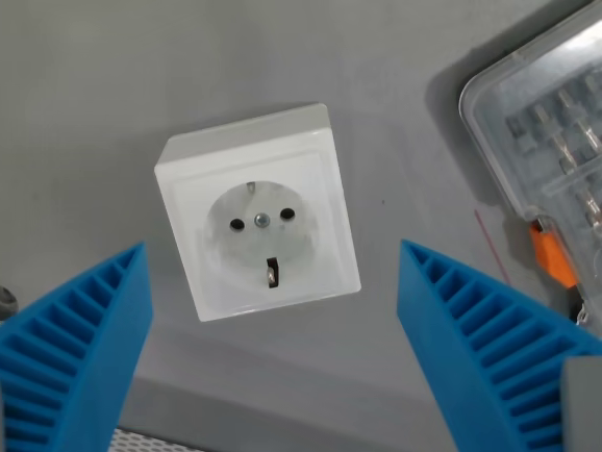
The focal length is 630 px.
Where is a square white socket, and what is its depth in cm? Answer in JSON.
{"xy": [265, 166], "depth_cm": 21.0}
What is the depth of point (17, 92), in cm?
24.9
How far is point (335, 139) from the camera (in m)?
0.254
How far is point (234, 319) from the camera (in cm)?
28.6
